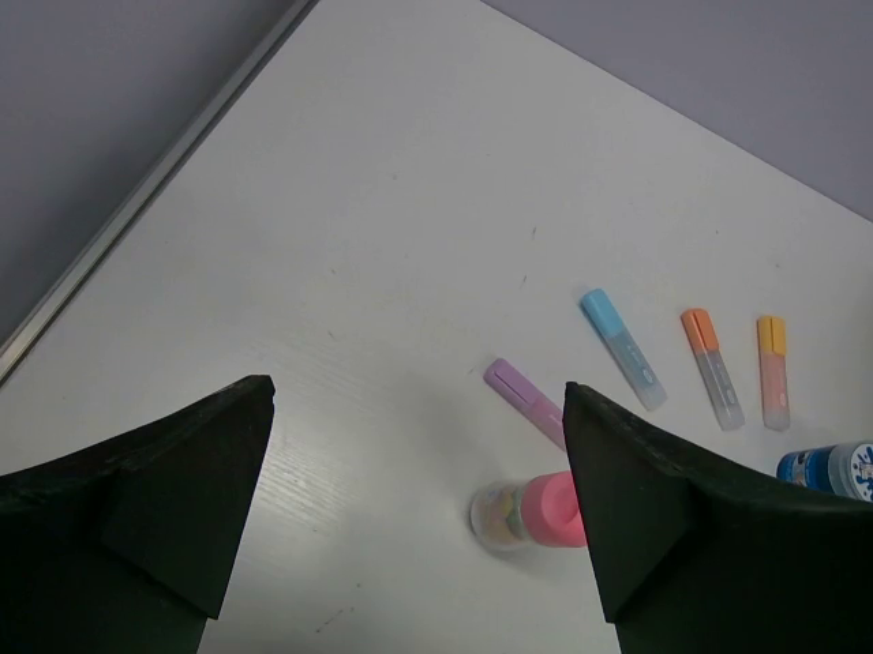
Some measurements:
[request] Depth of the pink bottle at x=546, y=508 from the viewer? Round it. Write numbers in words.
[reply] Twenty-nine centimetres.
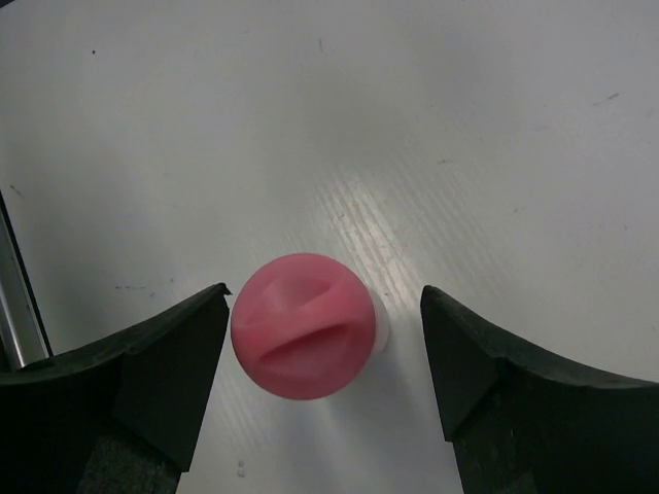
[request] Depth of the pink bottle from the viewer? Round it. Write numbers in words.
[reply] Ten centimetres.
